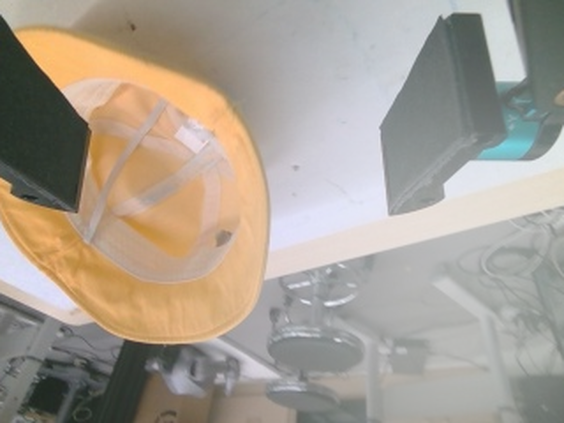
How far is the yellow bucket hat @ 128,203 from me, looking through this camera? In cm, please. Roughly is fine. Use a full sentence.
From the viewpoint of this photo, the yellow bucket hat @ 128,203 is 31 centimeters away.

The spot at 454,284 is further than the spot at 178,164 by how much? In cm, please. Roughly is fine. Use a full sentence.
Compared with the spot at 178,164, the spot at 454,284 is farther from the lens by 117 centimeters.

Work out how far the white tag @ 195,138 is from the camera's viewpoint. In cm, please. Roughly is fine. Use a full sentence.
The distance from the camera to the white tag @ 195,138 is 31 centimeters.

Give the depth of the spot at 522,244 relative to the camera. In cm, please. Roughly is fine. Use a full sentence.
The distance from the camera to the spot at 522,244 is 133 centimeters.

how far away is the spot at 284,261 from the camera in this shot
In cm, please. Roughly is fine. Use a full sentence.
The z-distance from the camera to the spot at 284,261 is 47 centimeters.

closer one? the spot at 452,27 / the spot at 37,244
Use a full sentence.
Between the spot at 452,27 and the spot at 37,244, the one that comes first in depth is the spot at 452,27.

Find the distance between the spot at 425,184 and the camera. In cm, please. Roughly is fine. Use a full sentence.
The camera sees the spot at 425,184 at a depth of 8 centimeters.

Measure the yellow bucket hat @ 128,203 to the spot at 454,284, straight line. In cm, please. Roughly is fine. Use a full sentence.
The yellow bucket hat @ 128,203 and the spot at 454,284 sit about 145 centimeters from each other.

